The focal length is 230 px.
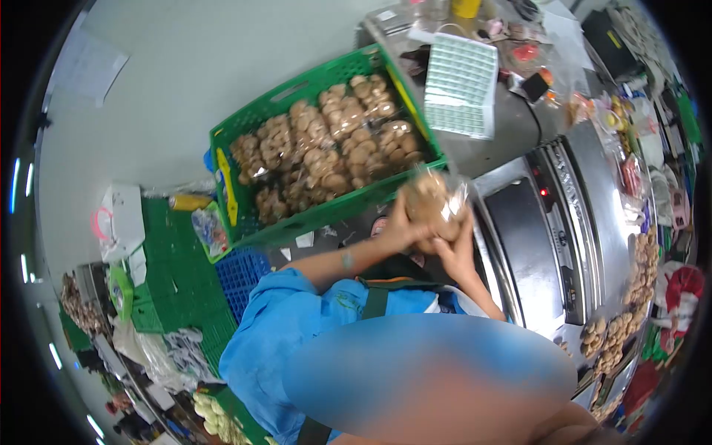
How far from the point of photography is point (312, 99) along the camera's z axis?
681mm

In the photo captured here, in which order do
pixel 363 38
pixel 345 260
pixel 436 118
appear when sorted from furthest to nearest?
1. pixel 363 38
2. pixel 436 118
3. pixel 345 260

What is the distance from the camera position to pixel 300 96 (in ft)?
2.140

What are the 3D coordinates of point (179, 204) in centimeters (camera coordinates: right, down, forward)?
(-119.8, -7.2, 112.6)

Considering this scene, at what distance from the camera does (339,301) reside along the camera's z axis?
240mm

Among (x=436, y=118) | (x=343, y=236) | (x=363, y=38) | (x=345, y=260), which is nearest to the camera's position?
(x=345, y=260)

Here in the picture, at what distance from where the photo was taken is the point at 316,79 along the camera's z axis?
59.4cm

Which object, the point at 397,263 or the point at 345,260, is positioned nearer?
the point at 345,260

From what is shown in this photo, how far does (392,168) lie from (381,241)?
0.864 feet

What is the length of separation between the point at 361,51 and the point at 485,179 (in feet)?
1.572

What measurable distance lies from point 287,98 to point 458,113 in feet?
1.710

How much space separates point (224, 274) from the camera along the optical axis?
147.9cm

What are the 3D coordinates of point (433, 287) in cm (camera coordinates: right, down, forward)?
(10.0, 10.3, 30.4)

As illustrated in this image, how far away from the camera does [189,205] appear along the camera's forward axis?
1204 millimetres

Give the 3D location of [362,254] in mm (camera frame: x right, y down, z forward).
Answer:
(-2, 65, 380)

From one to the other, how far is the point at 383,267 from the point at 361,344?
1.230 feet

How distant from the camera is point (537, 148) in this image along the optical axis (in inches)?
15.09

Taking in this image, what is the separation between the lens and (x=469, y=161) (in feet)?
1.825

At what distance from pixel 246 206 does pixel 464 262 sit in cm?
68.6

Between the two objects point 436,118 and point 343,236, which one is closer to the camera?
point 436,118

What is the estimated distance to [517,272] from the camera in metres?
0.437

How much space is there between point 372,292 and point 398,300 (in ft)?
0.113
